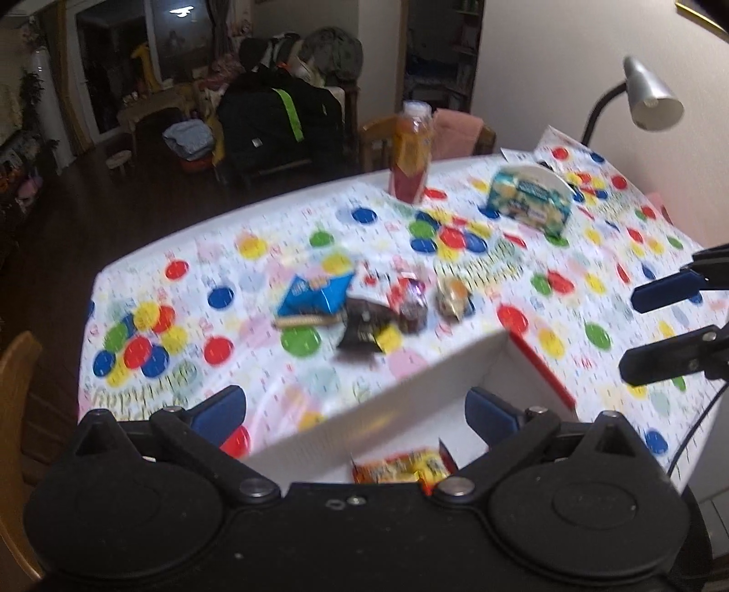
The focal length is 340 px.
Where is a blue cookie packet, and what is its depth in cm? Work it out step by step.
Position in the image: (322, 294)
Edges: (315, 278), (316, 313)
Apparent span = sqrt((316 - 315)**2 + (313 - 278)**2) = 35 px
True span ~ 4.3 cm
Depth = focal length * true span / apparent span = 340 * 4.3 / 35 = 41.8 cm
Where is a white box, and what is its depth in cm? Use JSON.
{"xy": [418, 412], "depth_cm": 30.5}
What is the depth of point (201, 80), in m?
2.974
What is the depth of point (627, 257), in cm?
52.6
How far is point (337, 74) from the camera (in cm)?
172.7
